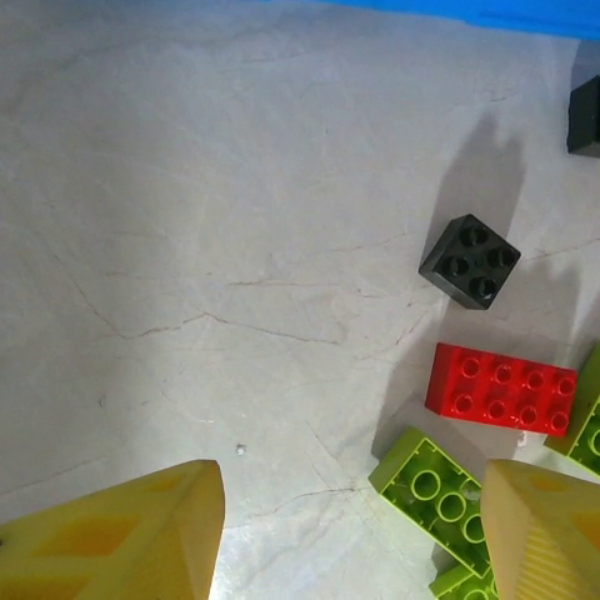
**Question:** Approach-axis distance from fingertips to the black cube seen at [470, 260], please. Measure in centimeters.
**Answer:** Approx. 13 cm

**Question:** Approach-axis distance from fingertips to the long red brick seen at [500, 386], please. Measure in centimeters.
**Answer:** Approx. 11 cm

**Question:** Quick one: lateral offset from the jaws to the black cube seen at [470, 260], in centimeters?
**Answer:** Right: 5 cm

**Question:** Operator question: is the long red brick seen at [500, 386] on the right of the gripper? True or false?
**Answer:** True

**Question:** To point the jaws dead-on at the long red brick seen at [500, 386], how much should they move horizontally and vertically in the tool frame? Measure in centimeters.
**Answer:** Right: 7 cm; down: 6 cm

